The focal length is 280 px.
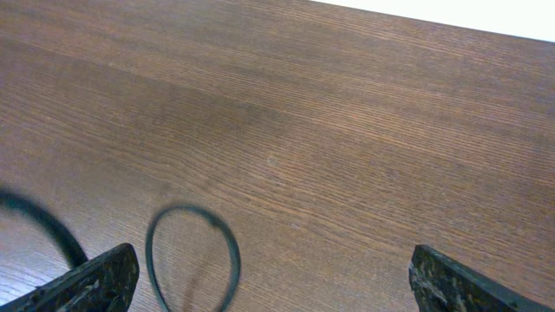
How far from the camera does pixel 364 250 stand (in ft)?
0.802

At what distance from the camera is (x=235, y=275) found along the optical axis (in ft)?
0.833

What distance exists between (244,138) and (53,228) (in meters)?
0.222

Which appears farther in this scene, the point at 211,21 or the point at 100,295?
the point at 211,21

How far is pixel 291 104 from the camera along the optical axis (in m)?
0.296

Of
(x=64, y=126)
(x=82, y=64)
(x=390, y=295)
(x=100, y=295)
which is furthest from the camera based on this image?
(x=82, y=64)

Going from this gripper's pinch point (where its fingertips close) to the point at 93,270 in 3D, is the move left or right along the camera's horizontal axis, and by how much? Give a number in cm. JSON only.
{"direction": "left", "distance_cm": 4.7}

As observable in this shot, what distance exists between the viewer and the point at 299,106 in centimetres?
29.4

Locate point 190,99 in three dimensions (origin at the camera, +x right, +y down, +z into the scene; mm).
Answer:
(-95, -63, 316)

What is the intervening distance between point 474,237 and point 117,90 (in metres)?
0.398

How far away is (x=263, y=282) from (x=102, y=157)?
0.724ft

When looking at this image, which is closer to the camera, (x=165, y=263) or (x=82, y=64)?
(x=165, y=263)

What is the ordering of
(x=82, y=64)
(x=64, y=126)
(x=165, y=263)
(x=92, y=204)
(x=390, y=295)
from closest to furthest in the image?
(x=390, y=295) < (x=165, y=263) < (x=92, y=204) < (x=64, y=126) < (x=82, y=64)

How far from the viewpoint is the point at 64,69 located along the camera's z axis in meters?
0.356

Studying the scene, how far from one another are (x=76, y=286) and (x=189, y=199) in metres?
0.218

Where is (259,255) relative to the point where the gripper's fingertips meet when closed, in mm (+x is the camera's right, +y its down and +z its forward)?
(-14, 56, 161)

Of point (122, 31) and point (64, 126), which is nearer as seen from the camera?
point (64, 126)

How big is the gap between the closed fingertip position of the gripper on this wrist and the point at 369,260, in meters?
0.177

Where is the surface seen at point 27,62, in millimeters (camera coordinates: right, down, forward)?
(-328, -123, 369)

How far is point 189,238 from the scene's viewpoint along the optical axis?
27.0 centimetres

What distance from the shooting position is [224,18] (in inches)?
13.46

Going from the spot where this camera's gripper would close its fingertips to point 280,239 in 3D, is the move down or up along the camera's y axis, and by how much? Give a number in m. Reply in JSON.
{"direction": "down", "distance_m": 0.042}

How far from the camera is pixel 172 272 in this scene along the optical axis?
263 mm

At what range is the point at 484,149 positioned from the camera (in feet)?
0.838

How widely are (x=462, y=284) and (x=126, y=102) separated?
0.352m

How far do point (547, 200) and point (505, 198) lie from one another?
0.032m

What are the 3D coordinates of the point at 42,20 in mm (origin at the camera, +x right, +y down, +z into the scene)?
(-323, -188, 388)
